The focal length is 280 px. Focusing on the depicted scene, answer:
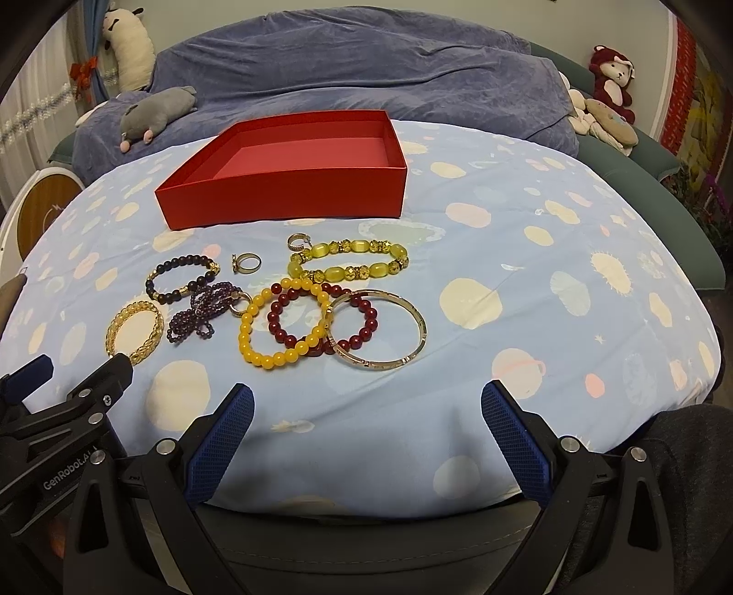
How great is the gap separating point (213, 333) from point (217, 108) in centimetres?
128.6

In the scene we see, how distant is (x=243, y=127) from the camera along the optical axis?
0.35m

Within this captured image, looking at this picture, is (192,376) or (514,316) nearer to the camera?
(192,376)

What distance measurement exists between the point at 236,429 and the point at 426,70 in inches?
57.21

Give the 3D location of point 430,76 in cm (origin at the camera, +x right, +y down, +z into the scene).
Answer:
(28.2, -105.0, 94.8)

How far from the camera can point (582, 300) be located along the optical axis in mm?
191

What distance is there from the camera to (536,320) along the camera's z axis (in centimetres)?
17.8

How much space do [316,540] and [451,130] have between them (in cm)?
60.6

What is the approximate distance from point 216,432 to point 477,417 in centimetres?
12.5

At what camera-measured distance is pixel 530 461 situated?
0.216ft

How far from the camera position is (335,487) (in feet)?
0.38

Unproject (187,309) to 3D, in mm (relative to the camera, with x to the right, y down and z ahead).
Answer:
(-122, 1, 164)

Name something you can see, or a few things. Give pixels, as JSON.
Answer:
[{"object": "dark red bead bracelet", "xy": [362, 325]}, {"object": "yellow-green bead bracelet", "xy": [351, 261]}, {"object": "orange bead bracelet", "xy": [287, 327]}]

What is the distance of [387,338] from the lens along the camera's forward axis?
0.17 meters

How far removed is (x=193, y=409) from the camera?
0.13 metres

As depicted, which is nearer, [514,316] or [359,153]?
[514,316]

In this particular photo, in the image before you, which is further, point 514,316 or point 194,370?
point 514,316

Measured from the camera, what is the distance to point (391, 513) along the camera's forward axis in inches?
4.28
